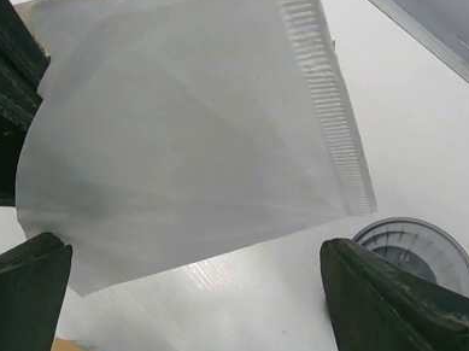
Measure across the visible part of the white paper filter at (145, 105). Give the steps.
Real size ~ 7.1 cm
Edges: (27, 140), (333, 52)
Apparent size = sqrt((333 - 27)**2 + (140 - 52)**2) = 318 px
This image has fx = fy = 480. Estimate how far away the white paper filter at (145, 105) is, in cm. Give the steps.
Distance from the camera = focal length * real size / apparent size = 480 * 7.1 / 318 = 10.7 cm
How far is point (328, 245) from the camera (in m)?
0.141
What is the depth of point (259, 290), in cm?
43.3
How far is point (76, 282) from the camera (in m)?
0.162
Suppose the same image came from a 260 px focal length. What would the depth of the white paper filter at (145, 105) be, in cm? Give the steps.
Distance from the camera = focal length * real size / apparent size = 260 * 7.1 / 318 = 5.8 cm
